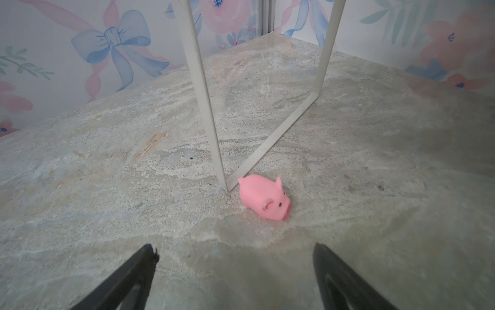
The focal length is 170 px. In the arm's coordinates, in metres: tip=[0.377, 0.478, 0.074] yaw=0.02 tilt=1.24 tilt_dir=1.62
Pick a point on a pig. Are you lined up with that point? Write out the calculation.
Pig: pixel (263, 197)
Going straight down, the gripper lands at: (239, 277)
Error right in the image ≈ 0.024 m
Error up in the image ≈ 0.048 m
Image right, in the arm's axes = (cos(yaw), sin(yaw)) = (cos(0.02), sin(0.02)) = (1.000, 0.020)
Image up, in the arm's axes = (-sin(yaw), cos(yaw)) = (-0.020, 1.000)
Move = error right × image right + error up × image up = 0.024 × (1.000, 0.020) + 0.048 × (-0.020, 1.000) = (0.023, 0.048) m
Goal = tip + move = (0.377, 0.478) + (0.023, 0.048) = (0.400, 0.526) m
Distance to move = √(0.023² + 0.048²) = 0.053 m
Lined up (within 0.02 m)? 0.053 ≥ 0.02, so no
